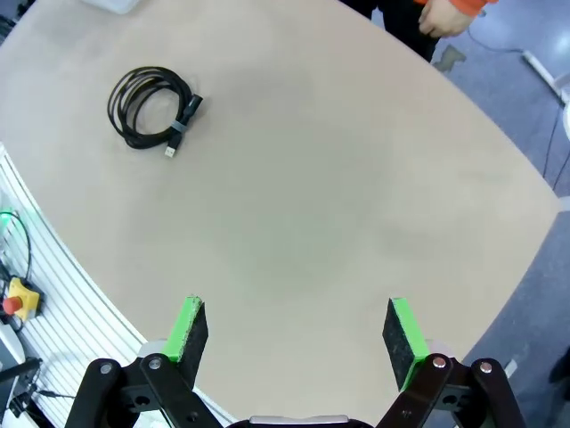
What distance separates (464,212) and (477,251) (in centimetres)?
6.1

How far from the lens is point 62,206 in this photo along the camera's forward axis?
45.3 cm

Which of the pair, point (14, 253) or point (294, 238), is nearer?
point (294, 238)

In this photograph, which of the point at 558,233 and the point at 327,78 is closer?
the point at 327,78

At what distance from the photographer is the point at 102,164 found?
17.73 inches

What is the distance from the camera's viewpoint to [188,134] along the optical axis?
1.449 feet

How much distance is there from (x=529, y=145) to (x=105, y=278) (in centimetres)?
178.1

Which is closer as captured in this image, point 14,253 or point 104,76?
point 104,76

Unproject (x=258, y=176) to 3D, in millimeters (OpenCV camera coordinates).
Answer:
(-36, -61, 432)

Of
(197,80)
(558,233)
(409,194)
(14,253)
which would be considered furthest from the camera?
(558,233)

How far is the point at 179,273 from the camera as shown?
0.43 meters

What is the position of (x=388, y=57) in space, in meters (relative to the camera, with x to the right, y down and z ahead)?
(0.157, -0.249, 0.426)

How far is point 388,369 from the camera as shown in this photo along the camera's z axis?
0.41 m

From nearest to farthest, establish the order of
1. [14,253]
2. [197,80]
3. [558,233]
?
[197,80] → [14,253] → [558,233]

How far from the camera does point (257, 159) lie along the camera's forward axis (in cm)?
43.3

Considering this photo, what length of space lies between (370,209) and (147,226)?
1.037 feet

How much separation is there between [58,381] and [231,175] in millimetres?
706

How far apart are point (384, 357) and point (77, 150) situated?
22.98 inches

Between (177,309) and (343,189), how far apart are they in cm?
28.7

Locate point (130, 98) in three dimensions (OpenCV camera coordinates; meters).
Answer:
(-0.244, -0.194, 0.440)

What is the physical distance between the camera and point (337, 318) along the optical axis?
41.7 centimetres

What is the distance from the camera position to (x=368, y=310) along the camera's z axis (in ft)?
1.36

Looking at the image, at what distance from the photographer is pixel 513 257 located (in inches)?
15.82
